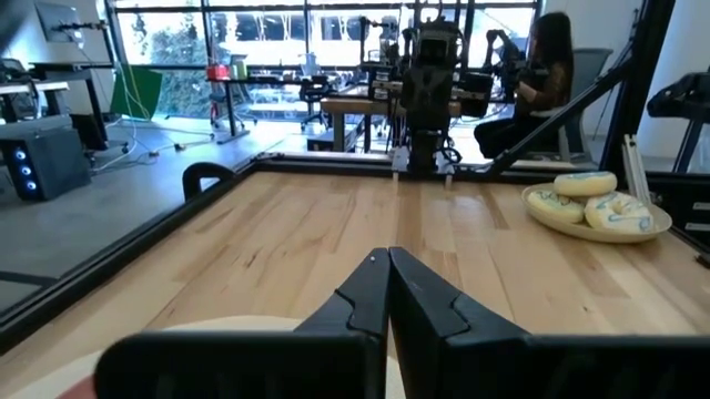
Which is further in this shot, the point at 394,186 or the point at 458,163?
the point at 458,163

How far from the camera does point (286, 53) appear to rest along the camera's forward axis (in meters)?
4.213

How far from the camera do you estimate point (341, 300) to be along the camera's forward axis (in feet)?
0.233

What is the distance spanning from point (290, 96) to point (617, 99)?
4.276 m

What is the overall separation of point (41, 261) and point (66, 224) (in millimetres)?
604

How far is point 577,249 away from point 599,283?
78 mm

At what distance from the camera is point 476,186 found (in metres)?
0.706

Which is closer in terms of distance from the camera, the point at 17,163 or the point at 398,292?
the point at 398,292

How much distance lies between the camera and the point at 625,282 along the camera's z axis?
1.342ft

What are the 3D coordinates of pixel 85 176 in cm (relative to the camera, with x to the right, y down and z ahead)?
(-277.2, -27.3, 363.1)

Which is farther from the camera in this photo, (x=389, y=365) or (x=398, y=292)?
(x=389, y=365)

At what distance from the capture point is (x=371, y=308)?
6.8 cm

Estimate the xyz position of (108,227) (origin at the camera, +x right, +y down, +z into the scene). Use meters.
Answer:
(-1.892, 0.184, 2.702)

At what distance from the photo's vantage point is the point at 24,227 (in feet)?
8.842

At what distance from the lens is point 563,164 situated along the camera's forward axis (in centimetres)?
80.6

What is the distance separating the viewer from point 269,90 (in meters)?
4.555

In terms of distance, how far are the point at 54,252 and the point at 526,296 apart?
2.960m

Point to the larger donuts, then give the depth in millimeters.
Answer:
[605,216], 495 millimeters
